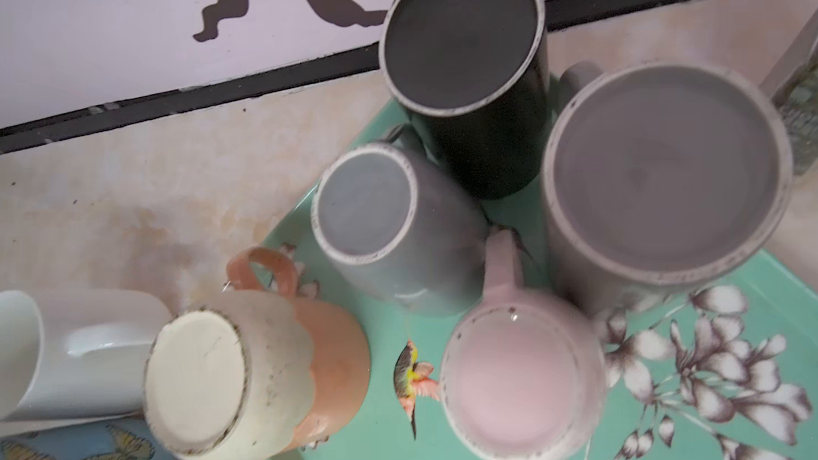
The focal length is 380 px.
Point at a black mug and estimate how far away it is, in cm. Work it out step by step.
Position in the image: (463, 48)
Edge pixels: (387, 84), (547, 73)
Span in the image = √((547 - 387)² + (84 - 73)²) = 160 px
Real span ≈ 7.5 cm
Depth = focal length × real span / span in the image = 380 × 7.5 / 160 = 17.8 cm
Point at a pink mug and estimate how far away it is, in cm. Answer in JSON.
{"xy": [522, 383], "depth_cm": 13.4}
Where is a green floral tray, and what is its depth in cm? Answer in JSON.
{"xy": [787, 444], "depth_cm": 19.5}
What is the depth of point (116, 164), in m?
0.371
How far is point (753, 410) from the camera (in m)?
0.200
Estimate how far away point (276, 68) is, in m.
0.355
